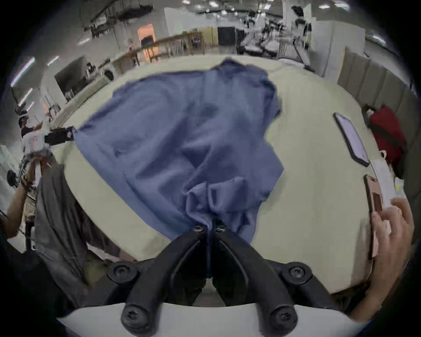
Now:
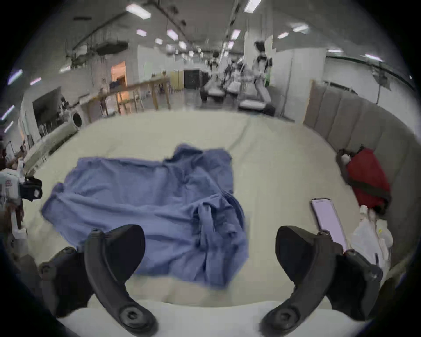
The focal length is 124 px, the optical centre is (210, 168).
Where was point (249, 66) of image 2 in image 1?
[288, 27]
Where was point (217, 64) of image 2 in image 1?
[254, 22]
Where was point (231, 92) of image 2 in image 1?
[269, 51]
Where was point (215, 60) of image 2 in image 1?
[251, 18]
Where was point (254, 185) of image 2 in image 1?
[286, 90]
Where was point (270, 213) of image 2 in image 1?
[299, 104]
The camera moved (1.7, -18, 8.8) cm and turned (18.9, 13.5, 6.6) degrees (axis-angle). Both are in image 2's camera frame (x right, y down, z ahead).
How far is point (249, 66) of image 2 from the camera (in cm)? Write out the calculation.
In image 1: (288, 27)
Lens distortion: too large to triangulate
Estimated depth ≈ 151.1 cm
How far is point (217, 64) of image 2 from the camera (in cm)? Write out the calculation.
In image 1: (254, 22)
Lens distortion: too large to triangulate
Estimated depth ≈ 257.2 cm
